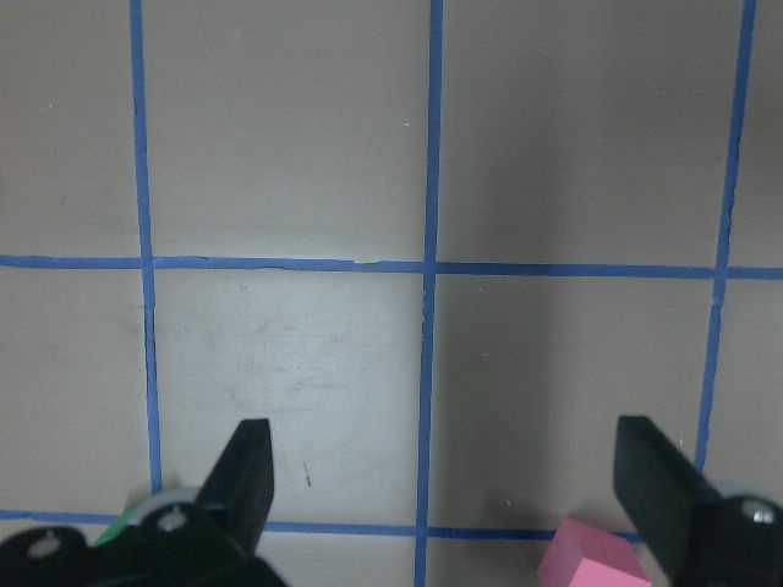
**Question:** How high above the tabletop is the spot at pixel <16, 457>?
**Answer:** ~0 cm

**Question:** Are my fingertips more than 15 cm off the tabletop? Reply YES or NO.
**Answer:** YES

